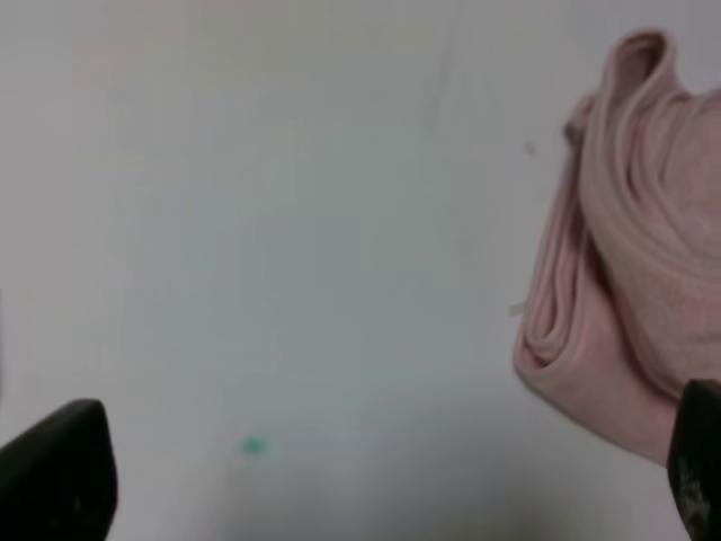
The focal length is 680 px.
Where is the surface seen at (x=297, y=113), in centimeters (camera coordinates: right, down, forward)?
(-2.9, -7.2, 32.1)

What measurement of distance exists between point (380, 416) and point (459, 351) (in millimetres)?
51

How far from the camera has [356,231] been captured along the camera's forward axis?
0.320m

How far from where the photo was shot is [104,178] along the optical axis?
285 mm

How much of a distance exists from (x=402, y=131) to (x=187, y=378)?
15.6 cm

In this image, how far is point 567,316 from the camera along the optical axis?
337mm

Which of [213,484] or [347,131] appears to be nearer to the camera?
[213,484]

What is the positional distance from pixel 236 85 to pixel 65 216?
95 mm

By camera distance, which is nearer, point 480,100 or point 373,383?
point 373,383

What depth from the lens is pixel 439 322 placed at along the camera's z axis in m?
0.327

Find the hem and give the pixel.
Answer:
(586, 225)

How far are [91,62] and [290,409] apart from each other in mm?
169

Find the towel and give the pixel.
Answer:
(631, 249)

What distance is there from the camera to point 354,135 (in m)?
0.330

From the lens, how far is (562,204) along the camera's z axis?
0.363 metres

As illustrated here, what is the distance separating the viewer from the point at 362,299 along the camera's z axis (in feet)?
1.034

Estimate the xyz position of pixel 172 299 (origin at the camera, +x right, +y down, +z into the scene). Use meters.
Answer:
(-0.077, 0.013, 0.286)

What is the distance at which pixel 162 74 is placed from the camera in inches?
11.91
